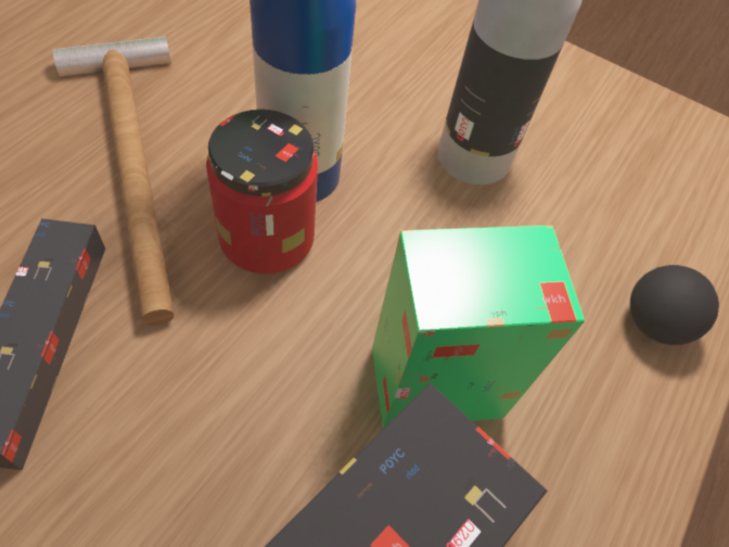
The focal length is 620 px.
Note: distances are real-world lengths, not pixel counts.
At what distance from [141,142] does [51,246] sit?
14.1 cm

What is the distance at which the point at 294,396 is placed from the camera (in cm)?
47.7

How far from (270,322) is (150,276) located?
4.01 inches

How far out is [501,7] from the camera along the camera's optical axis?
46.2 centimetres

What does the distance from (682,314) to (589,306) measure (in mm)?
80

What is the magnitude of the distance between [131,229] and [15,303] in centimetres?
10.5

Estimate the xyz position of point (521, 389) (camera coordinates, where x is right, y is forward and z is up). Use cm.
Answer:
(10.9, 43.2, -8.0)

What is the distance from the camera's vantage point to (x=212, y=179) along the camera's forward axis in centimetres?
45.7

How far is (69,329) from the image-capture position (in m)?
0.478

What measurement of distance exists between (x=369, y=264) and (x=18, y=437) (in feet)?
0.970

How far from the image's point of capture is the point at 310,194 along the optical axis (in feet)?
1.562

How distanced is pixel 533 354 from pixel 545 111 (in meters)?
0.386

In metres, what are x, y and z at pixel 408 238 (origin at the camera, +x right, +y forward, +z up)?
(0.026, 0.368, 0.021)

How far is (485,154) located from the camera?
577mm

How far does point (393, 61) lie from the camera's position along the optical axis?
0.700 meters

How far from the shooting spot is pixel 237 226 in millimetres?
477

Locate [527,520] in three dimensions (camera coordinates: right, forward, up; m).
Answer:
(0.117, 0.444, -0.177)

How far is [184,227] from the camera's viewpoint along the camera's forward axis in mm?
552
